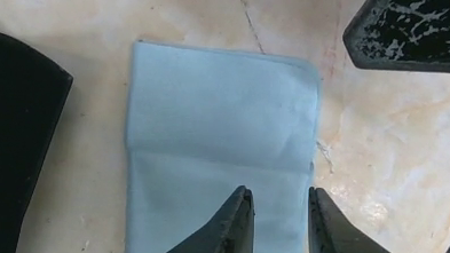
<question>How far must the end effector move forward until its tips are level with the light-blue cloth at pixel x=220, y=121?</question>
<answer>Still 1.1 inches.</answer>
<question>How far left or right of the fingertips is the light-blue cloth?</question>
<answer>0.9 inches left.</answer>
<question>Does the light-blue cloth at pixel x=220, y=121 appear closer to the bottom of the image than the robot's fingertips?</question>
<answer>No.</answer>
